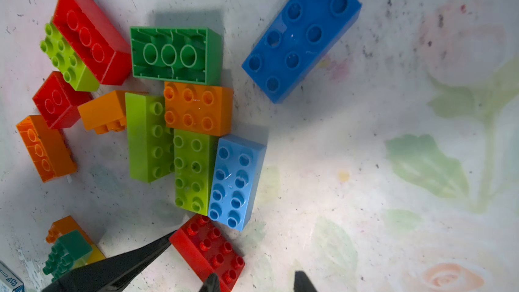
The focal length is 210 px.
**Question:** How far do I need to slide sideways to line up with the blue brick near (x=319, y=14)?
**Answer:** Right by 3.6 cm

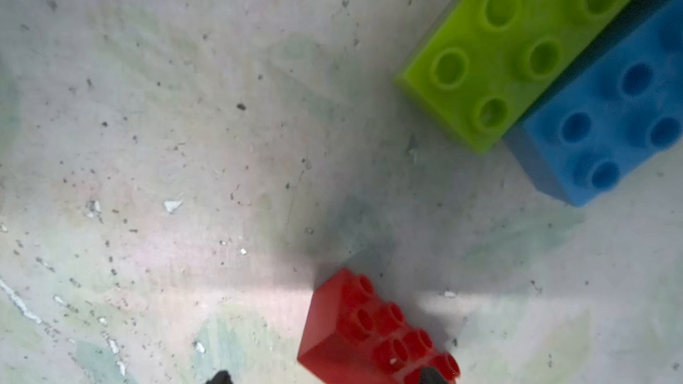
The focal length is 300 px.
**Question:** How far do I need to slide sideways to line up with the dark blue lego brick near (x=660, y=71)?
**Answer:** Right by 8.5 cm

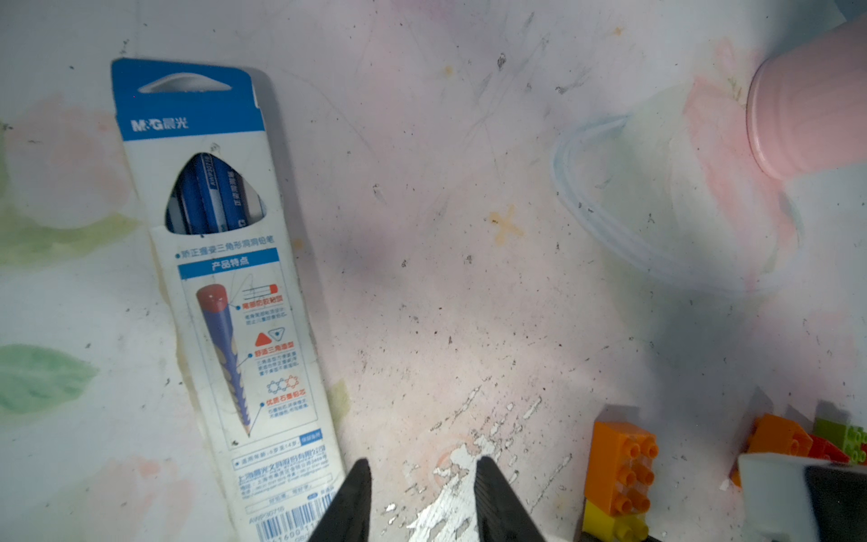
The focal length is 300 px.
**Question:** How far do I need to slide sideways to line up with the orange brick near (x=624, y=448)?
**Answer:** Right by 12.3 cm

